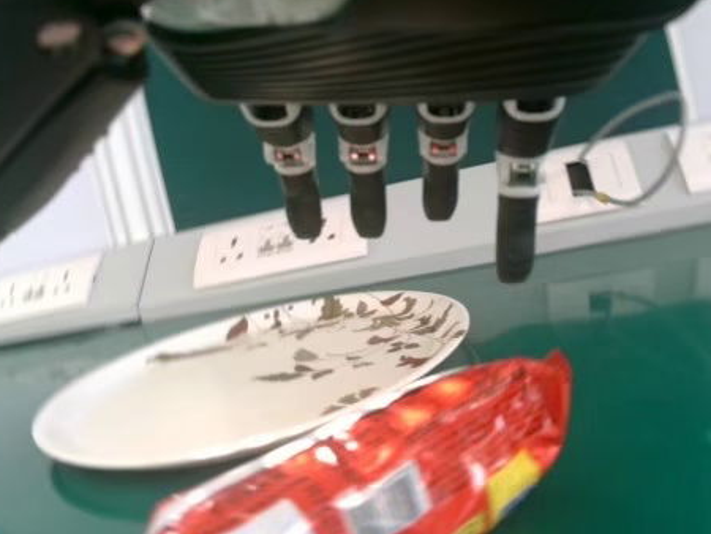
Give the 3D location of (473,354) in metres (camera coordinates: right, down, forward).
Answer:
(0.072, 0.054, 0.358)

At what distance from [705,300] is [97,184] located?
2.397ft

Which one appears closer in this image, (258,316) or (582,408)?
(582,408)

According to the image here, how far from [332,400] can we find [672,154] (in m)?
0.44

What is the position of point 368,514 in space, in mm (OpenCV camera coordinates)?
(3, 62, 143)

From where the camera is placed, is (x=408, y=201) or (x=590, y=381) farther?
(x=408, y=201)

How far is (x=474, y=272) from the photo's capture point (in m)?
0.57

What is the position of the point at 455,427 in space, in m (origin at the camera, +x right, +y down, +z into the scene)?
(0.029, 0.047, 0.167)

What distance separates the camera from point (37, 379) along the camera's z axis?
500 millimetres

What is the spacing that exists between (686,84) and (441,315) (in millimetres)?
416

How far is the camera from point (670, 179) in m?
0.54

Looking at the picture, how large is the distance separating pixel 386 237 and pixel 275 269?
4.99 inches

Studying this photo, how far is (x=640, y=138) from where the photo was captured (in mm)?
572

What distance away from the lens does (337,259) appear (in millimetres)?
627

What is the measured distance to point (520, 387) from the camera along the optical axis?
184 mm

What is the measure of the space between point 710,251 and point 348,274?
1.155 feet

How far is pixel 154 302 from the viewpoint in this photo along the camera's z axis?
68.8 centimetres

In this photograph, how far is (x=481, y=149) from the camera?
0.64 m

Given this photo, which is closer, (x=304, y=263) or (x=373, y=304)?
(x=373, y=304)

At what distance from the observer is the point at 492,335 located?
380mm

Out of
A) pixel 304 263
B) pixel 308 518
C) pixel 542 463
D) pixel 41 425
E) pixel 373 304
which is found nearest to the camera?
pixel 308 518

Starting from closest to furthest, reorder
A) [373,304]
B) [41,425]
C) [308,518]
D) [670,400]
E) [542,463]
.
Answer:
1. [308,518]
2. [542,463]
3. [670,400]
4. [41,425]
5. [373,304]

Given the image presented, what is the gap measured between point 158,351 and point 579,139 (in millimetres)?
474
